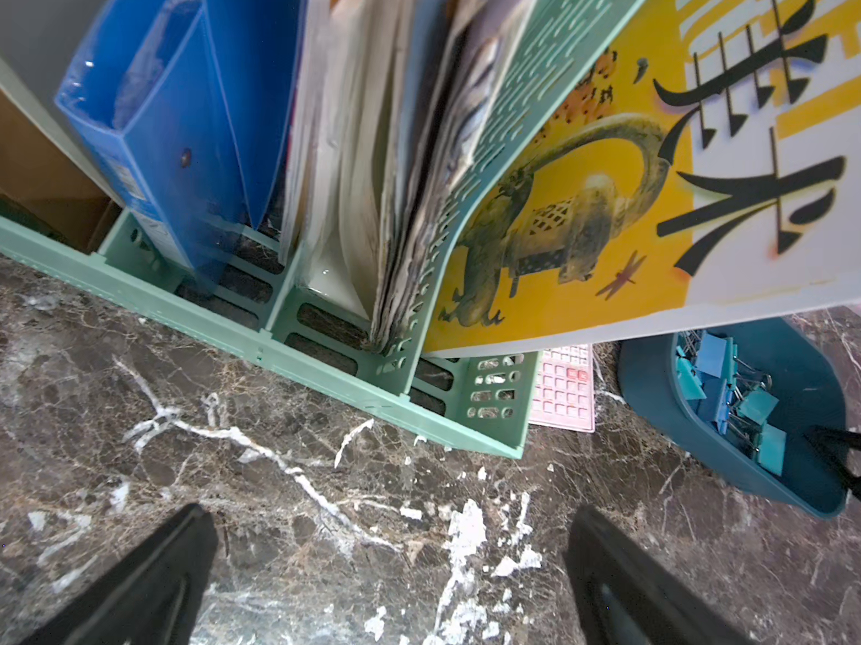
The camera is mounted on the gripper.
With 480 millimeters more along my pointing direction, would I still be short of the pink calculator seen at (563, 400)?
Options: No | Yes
No
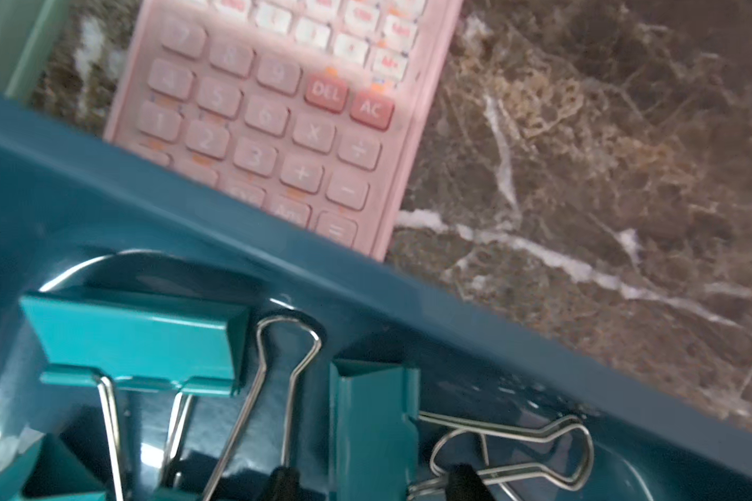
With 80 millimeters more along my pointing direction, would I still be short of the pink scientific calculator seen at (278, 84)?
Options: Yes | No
No
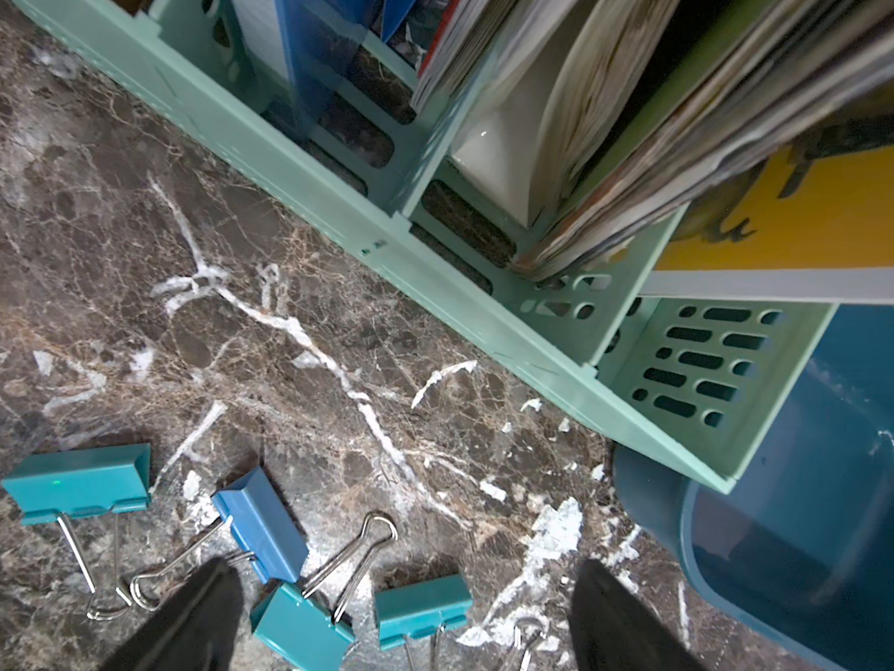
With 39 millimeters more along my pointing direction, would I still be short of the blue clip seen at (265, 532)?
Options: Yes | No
Yes
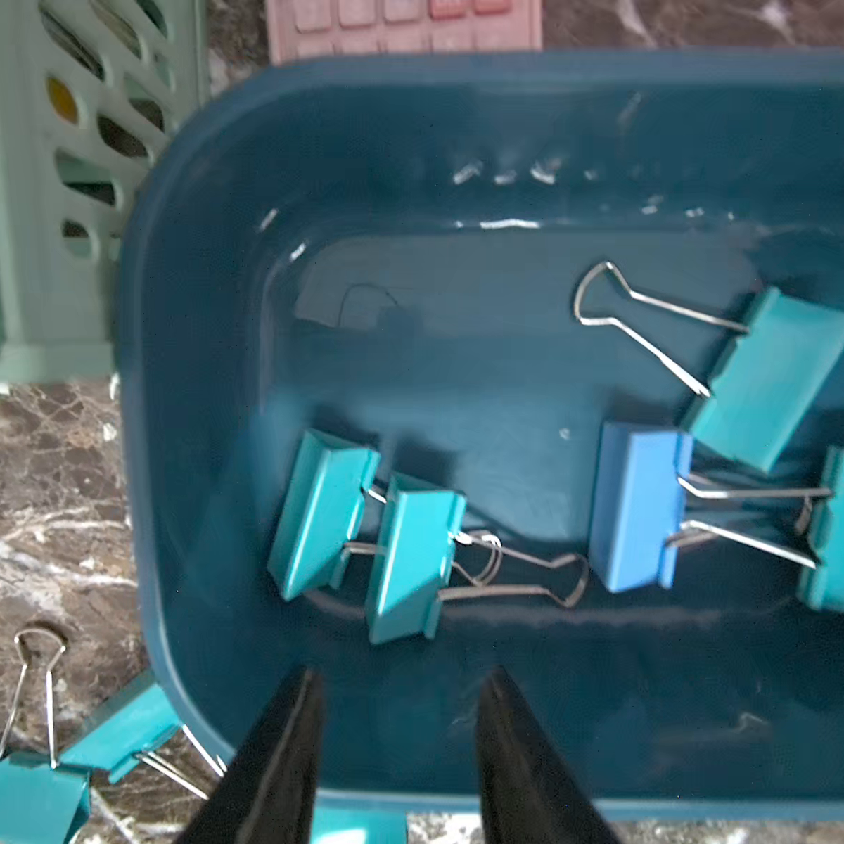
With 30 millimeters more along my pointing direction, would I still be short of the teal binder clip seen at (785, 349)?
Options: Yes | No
Yes
